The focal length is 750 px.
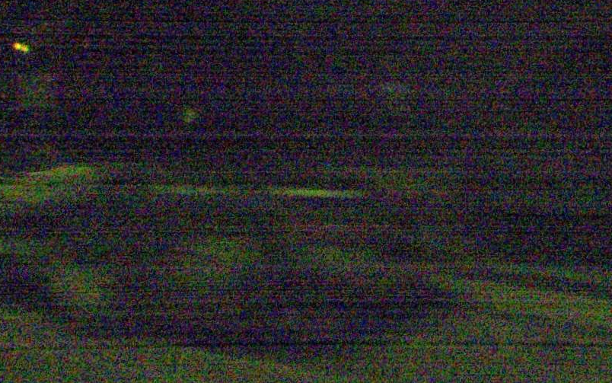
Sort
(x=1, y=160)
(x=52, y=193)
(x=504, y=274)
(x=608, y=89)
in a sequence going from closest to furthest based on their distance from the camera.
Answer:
1. (x=52, y=193)
2. (x=504, y=274)
3. (x=1, y=160)
4. (x=608, y=89)

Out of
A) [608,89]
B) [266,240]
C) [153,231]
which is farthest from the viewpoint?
[608,89]

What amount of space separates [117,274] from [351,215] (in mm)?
1993

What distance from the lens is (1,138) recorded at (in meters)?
10.2

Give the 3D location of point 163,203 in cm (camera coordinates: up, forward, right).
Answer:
(-9, 652, -119)

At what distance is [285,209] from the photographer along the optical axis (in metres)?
5.70

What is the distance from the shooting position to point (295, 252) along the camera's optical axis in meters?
5.50

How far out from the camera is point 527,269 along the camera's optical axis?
8750mm

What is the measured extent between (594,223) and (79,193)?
28.1 ft

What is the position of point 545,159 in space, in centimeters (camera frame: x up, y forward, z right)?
(56, 1368, 452)

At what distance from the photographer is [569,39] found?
1315 centimetres

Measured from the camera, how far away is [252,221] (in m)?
5.49

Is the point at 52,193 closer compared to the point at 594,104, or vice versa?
the point at 52,193

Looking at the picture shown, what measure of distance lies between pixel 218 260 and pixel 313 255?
81 cm

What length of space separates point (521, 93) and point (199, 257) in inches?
383

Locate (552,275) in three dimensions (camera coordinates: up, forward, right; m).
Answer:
(-0.92, 8.40, 2.83)

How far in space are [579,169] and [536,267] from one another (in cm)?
516

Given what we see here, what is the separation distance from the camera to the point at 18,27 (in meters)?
10.3

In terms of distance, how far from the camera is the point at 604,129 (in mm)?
12990

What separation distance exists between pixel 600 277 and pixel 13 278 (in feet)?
22.1

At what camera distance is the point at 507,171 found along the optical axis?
14.0 metres

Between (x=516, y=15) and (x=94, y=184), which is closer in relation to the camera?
(x=94, y=184)
